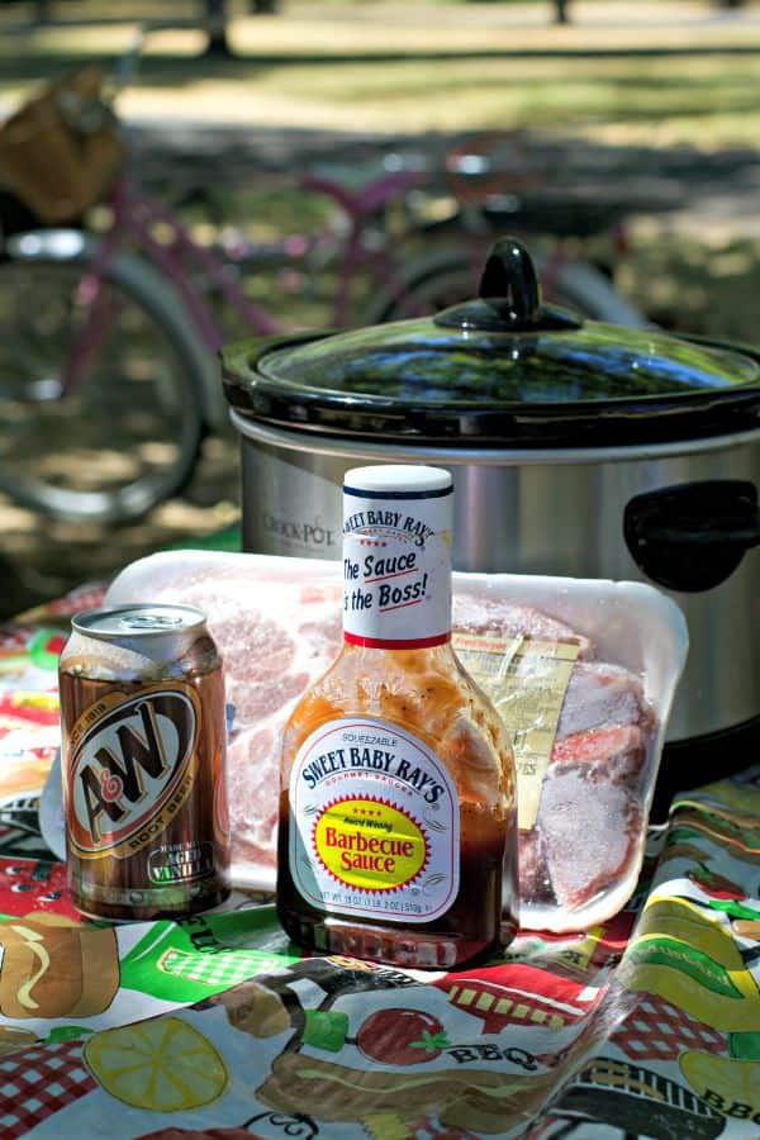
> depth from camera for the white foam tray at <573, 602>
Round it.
Estimated at 105cm.
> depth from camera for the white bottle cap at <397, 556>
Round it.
Estimated at 91cm.
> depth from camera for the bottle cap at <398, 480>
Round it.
Estimated at 91cm.
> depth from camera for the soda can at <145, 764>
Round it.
Estimated at 96cm.
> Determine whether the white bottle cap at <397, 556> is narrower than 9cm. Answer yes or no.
yes
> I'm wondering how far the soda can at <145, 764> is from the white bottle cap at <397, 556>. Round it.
It comes to 14cm.
